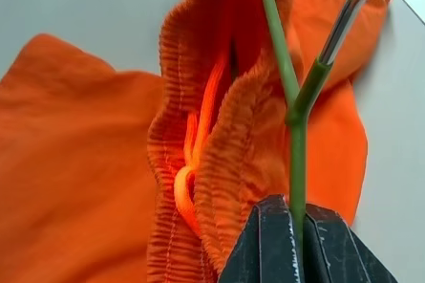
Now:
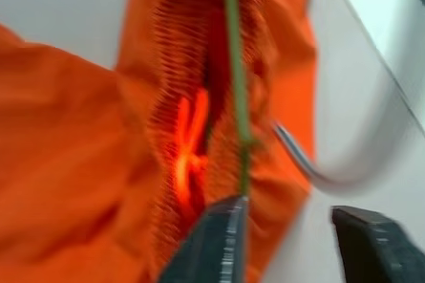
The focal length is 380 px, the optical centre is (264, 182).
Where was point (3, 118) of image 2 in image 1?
[100, 138]
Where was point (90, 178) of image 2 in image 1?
hidden
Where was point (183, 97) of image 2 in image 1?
moved
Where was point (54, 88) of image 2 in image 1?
[145, 109]
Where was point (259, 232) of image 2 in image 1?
hidden
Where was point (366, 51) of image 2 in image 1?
out of view
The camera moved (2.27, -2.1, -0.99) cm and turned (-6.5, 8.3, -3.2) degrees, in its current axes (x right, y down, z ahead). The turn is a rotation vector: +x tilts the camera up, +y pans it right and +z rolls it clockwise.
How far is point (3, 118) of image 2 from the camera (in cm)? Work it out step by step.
Match in image 1: (100, 138)
Lens distortion: small
Corrected for the turn = (100, 138) rotated by (6.5, -8.3, 3.2) degrees = (29, 76)
Shift in y = 76 − 118 = -42 px
Pixels from centre = 76 − 182 = -106 px
Depth = (focal length × move down − pixels from centre × move ahead) / shift = (380 × (-2.1) − (-106) × (-0.99)) / (-42) = (-798 − 104.94) / (-42) = -902.94 / (-42) = 21.5 cm
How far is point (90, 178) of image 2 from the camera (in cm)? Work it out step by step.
Match in image 1: hidden, so can't triangulate
Estimated depth ≈ 22.4 cm
